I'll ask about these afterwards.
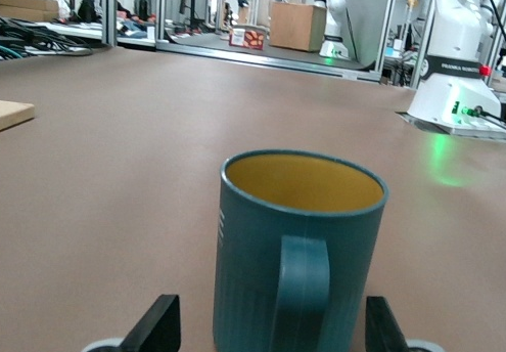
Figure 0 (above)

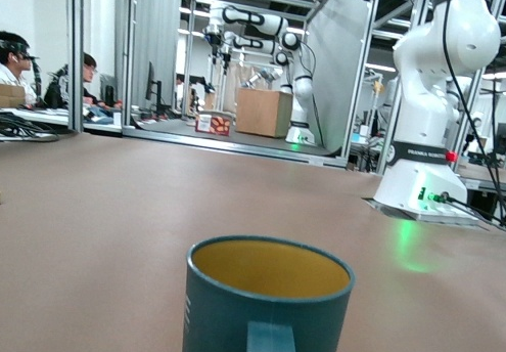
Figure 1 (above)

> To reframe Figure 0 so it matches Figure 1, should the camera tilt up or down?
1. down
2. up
2
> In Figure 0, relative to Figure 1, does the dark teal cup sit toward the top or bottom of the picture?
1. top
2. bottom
1
